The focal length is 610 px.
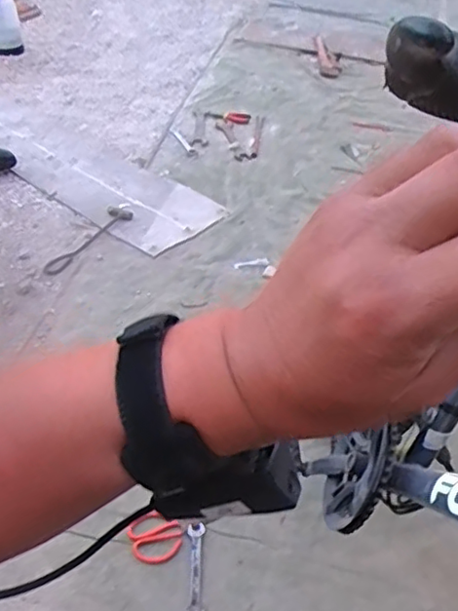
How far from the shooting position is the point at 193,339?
0.26 metres

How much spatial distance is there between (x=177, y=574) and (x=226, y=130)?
4.715 ft

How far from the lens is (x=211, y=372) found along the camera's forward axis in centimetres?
24.7

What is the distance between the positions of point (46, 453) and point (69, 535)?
0.83 metres

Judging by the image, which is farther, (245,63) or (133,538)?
(245,63)

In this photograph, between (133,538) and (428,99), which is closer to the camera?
(428,99)

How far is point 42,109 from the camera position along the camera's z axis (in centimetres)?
217.5

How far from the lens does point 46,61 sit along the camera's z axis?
2413 mm

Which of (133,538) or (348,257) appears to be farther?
(133,538)

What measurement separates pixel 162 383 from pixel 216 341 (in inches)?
1.12

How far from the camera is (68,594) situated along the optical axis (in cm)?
91.8

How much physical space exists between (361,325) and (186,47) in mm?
2493

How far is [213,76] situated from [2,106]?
766 mm

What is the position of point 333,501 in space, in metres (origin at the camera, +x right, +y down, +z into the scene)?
(0.140, 0.261, 0.803)

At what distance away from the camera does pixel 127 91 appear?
7.314 ft

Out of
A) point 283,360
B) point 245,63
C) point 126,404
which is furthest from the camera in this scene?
point 245,63

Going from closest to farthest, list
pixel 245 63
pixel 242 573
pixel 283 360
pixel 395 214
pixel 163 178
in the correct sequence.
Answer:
1. pixel 395 214
2. pixel 283 360
3. pixel 242 573
4. pixel 163 178
5. pixel 245 63

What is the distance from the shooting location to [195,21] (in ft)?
8.75

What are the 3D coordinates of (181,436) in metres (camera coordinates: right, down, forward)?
(-0.019, 0.054, 0.246)

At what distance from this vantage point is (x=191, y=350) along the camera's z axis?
25.6cm

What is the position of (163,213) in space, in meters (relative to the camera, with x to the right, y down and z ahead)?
(-0.181, -0.249, 1.686)

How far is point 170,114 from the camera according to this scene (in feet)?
6.96

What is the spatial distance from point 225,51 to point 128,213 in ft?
3.36
